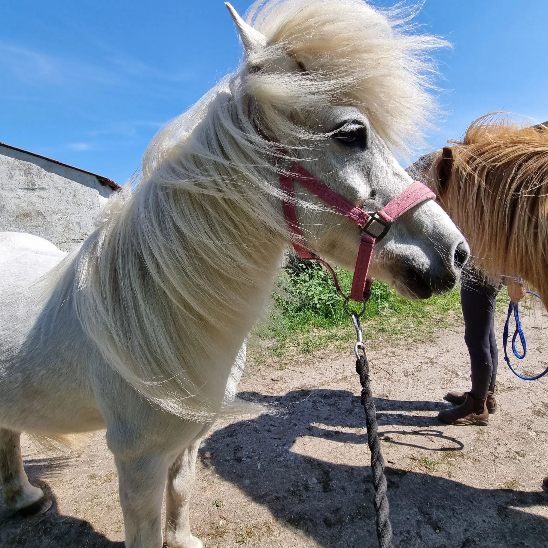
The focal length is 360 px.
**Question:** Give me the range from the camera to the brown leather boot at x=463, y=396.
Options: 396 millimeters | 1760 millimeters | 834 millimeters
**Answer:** 1760 millimeters

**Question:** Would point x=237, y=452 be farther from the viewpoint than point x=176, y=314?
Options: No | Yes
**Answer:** Yes

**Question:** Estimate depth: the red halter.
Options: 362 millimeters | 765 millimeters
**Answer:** 765 millimeters

